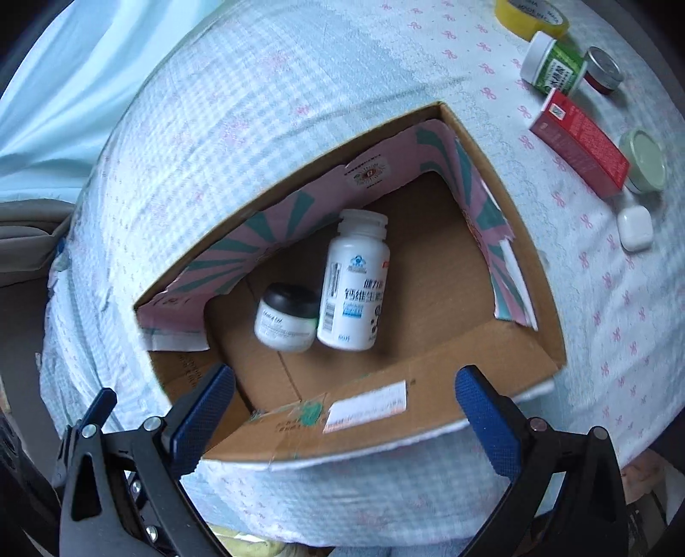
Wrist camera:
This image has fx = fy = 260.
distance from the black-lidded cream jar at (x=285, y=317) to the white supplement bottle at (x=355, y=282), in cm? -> Straight line: 6.1 centimetres.
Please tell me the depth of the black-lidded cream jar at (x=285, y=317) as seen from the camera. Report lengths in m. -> I'd estimate 0.200 metres.
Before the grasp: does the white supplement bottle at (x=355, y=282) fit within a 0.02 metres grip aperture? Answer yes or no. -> no
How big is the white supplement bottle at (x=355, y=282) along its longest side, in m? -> Estimated 0.104 metres.
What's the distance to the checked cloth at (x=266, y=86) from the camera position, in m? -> The depth is 0.225 metres.
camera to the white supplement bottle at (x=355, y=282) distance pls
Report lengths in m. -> Approximately 0.184 metres.
